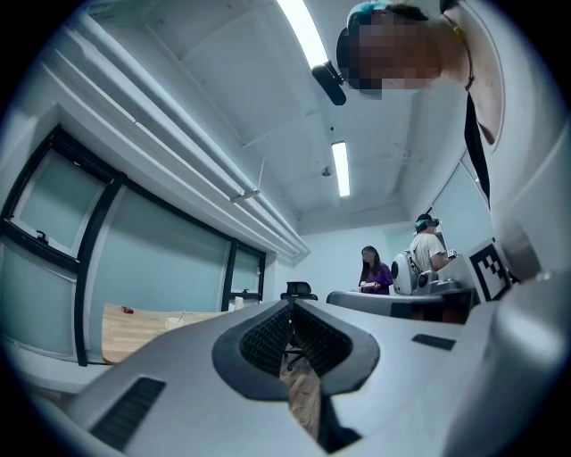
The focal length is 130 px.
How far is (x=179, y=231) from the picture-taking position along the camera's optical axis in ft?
4.316

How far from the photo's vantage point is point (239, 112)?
152.4cm

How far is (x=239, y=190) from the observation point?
4.591 ft

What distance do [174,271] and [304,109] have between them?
261.4cm

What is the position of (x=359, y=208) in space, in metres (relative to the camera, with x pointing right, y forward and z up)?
(1.959, 3.353, 0.576)

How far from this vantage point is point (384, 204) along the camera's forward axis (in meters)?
3.108

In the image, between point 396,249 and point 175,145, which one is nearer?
point 175,145

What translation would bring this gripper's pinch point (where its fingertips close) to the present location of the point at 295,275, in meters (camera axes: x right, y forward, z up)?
(0.227, 3.189, -1.105)

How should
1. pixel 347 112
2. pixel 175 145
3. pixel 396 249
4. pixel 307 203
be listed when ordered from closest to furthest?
pixel 175 145 < pixel 347 112 < pixel 396 249 < pixel 307 203

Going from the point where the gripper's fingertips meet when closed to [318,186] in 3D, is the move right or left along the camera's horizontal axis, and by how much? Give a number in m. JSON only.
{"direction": "right", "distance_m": 0.741}

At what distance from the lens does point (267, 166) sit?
8.063 ft

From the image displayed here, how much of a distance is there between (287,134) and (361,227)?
2680 millimetres

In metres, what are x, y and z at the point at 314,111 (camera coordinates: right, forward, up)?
(0.392, 1.504, 1.664)

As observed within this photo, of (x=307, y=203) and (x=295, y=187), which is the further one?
(x=307, y=203)

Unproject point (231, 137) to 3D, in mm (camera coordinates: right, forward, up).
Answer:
(-816, 1691, 1366)

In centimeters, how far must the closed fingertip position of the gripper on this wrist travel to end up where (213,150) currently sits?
118.7

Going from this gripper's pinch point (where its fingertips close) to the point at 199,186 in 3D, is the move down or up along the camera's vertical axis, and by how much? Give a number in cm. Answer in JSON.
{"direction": "up", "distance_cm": 51.4}

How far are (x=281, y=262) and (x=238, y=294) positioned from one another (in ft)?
3.900

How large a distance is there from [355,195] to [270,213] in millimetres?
2644

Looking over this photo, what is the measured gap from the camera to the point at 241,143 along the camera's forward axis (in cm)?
187.4

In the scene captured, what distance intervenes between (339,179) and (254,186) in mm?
1537

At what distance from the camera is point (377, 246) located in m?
2.786

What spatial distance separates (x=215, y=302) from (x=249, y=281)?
75.9cm

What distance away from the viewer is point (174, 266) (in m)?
1.196

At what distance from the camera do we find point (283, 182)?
9.360 ft

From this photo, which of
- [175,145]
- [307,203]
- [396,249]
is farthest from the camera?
[307,203]

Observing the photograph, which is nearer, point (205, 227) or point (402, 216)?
point (205, 227)
